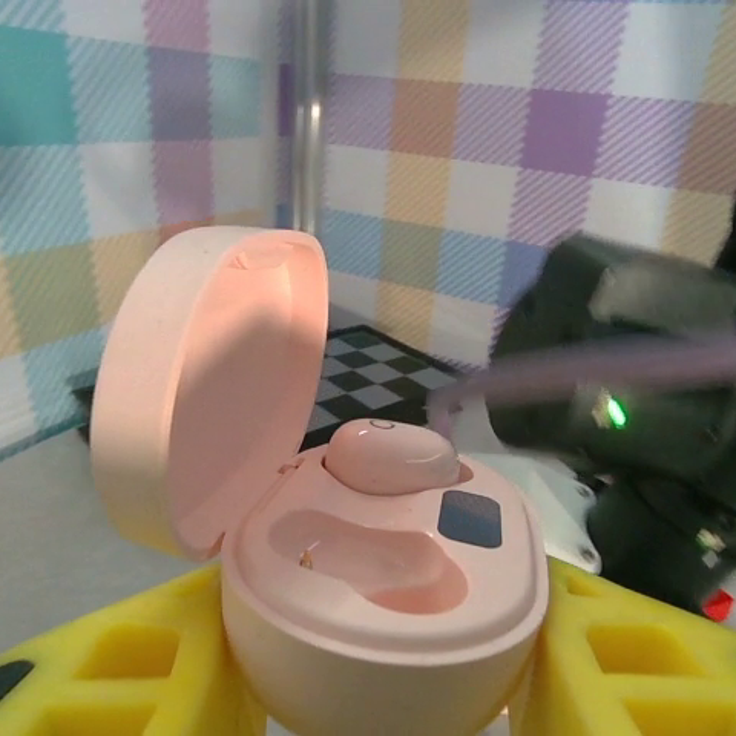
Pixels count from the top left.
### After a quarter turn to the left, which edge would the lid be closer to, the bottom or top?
bottom

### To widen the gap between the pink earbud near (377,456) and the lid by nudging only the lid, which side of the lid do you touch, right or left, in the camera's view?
right

